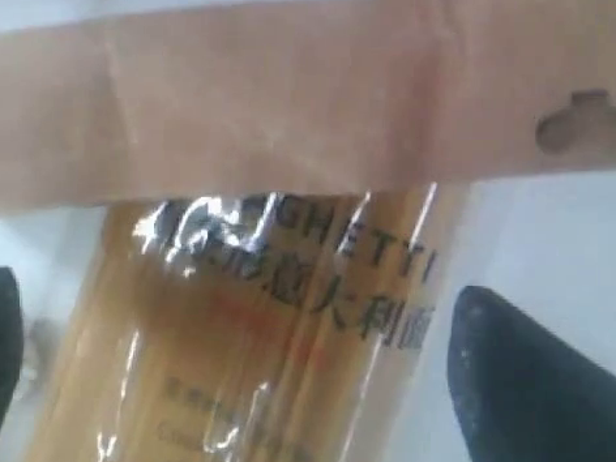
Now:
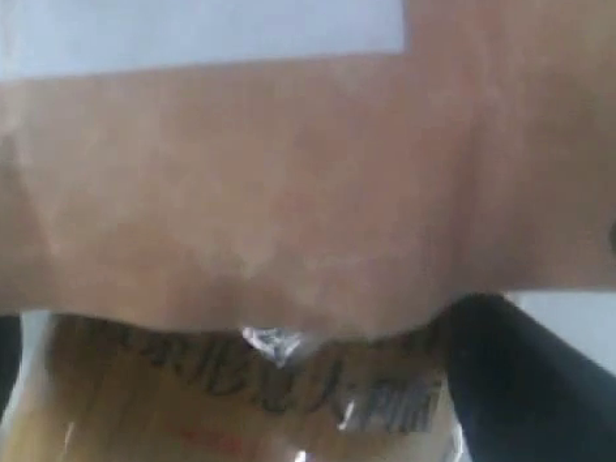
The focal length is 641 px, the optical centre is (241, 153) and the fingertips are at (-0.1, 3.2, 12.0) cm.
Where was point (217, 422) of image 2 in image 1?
[236, 296]
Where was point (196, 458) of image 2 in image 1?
[217, 323]
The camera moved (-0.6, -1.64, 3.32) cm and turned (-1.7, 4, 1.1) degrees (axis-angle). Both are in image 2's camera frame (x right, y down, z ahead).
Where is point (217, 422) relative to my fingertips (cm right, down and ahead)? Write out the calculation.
Same point in image 1: (236, 296)
Lens distortion: small
Without the rotation = (236, 296) rotated by (1.7, -4, -1.1) degrees = (194, 277)
Disparity in y = 277 - 422 = -145 px
Pixels from centre = 277 - 153 = 124 px
Depth = (focal length * move down - pixels from centre * move ahead) / disparity = (641 * (-1.64) - 124 * 3.32) / (-145) = (-1051.24 - 411.68) / (-145) = -1462.92 / (-145) = 10.1 cm
Right of the camera = (x - centre x) * depth / focal length = (217 - 241) * 10.1 / 641 = -0.4 cm
Down from the camera = (y - centre y) * depth / focal length = (422 - 153) * 10.1 / 641 = 4.2 cm
From the fingertips = (right, down, depth) - fingertips = (-0.4, 4.2, 10.1) - (-0.1, 3.2, 12.0) = (-0.3, 1.0, -1.9) cm
Is that point where the fingertips would close? yes
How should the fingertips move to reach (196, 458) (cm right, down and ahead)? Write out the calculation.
Same point in image 1: (217, 323)
Lens distortion: small
Without the rotation = (217, 323) rotated by (1.7, -4, -1.1) degrees = (175, 304)
Disparity in y = 304 - 458 = -154 px
Pixels from centre = 304 - 153 = 151 px
Depth = (focal length * move down - pixels from centre * move ahead) / disparity = (641 * (-1.64) - 151 * 3.32) / (-154) = (-1051.24 - 501.32) / (-154) = -1552.56 / (-154) = 10.1 cm
Right of the camera = (x - centre x) * depth / focal length = (196 - 241) * 10.1 / 641 = -0.7 cm
Down from the camera = (y - centre y) * depth / focal length = (458 - 153) * 10.1 / 641 = 4.8 cm
From the fingertips = (right, down, depth) - fingertips = (-0.7, 4.8, 10.1) - (-0.1, 3.2, 12.0) = (-0.6, 1.6, -1.9) cm
Is that point where the fingertips would close? yes
